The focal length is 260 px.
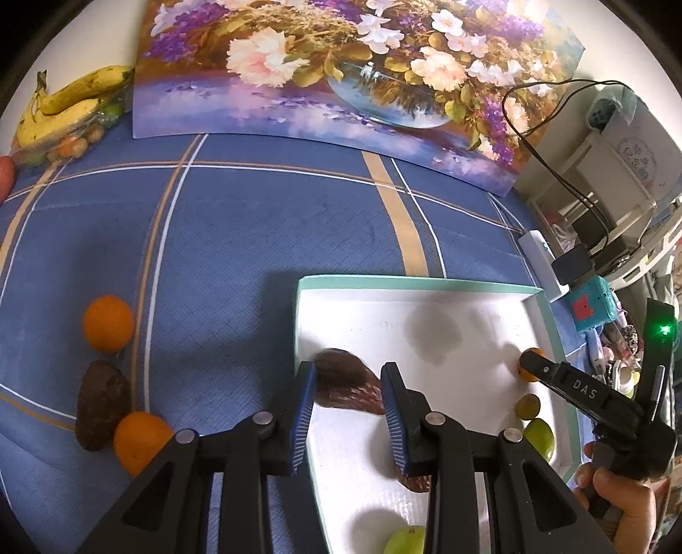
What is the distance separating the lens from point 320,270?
0.192 metres

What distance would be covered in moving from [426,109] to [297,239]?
0.821 ft

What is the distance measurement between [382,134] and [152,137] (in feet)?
0.939

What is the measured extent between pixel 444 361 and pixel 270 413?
159 millimetres

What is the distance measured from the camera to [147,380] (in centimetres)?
12.0

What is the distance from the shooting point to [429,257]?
0.235 m

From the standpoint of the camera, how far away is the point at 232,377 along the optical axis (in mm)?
142

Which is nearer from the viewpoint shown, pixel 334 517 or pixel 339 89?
pixel 334 517

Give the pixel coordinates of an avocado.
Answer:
[102,404]

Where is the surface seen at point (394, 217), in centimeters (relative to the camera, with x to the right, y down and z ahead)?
(4.9, -8.0, 24.5)

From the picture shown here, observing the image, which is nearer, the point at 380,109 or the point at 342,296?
the point at 342,296

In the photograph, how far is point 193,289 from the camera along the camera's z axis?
154 millimetres

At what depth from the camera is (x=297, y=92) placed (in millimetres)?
219

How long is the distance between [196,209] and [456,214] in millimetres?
290

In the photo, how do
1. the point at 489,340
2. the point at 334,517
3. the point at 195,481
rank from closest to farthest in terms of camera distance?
the point at 195,481 → the point at 334,517 → the point at 489,340

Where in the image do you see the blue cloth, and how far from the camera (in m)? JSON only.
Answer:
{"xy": [255, 222], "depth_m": 0.192}

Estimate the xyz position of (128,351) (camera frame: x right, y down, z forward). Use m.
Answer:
(-0.136, 0.033, 0.121)

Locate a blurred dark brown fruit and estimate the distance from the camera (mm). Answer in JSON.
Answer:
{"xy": [348, 381], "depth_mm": 123}

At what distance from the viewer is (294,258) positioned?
190 millimetres

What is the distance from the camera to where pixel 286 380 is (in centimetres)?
15.3
